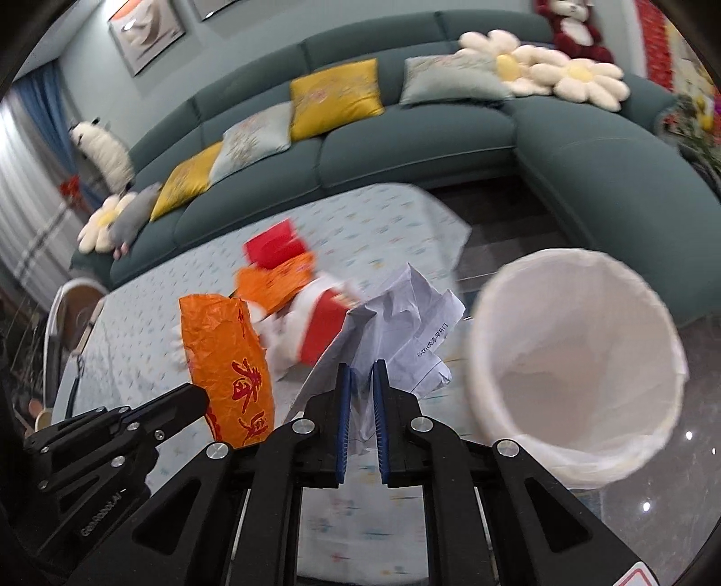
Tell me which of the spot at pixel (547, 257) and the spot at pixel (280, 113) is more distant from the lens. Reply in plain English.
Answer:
The spot at pixel (280, 113) sits farther back.
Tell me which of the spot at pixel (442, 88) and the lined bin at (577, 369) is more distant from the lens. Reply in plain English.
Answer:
The spot at pixel (442, 88) sits farther back.
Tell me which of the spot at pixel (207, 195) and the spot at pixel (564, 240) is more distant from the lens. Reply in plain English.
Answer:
The spot at pixel (207, 195) sits farther back.
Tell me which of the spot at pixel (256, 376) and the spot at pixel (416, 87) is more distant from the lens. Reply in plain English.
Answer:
The spot at pixel (416, 87) sits farther back.
